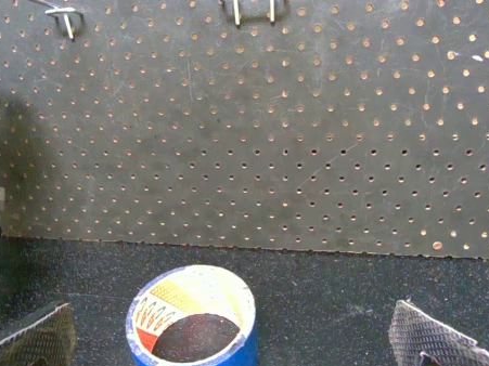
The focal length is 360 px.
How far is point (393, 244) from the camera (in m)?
0.342
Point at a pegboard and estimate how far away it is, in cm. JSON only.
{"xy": [359, 128], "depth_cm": 31.1}
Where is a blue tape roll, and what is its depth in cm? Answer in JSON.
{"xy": [197, 288], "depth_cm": 27.3}
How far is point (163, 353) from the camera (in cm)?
26.6
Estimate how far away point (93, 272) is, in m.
0.358
